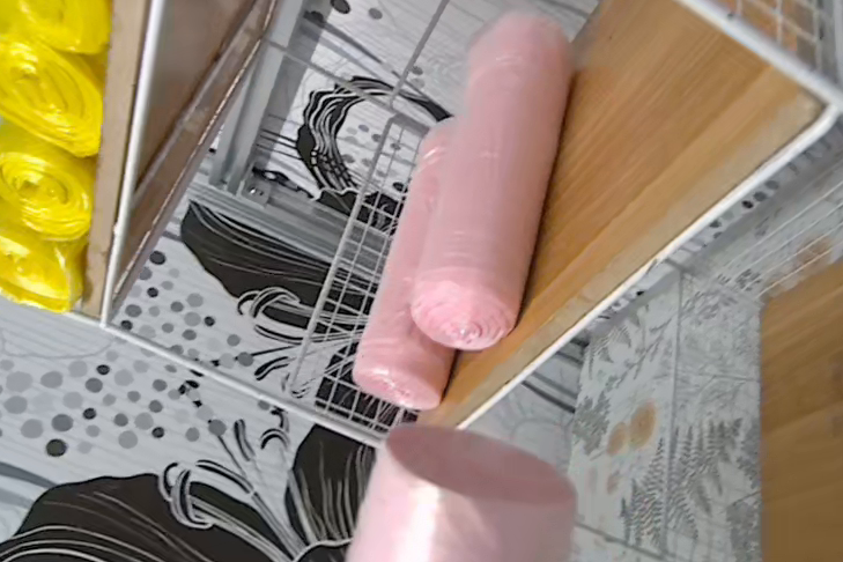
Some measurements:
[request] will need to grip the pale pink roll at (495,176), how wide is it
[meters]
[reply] 0.05
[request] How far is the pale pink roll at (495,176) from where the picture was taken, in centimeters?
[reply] 33
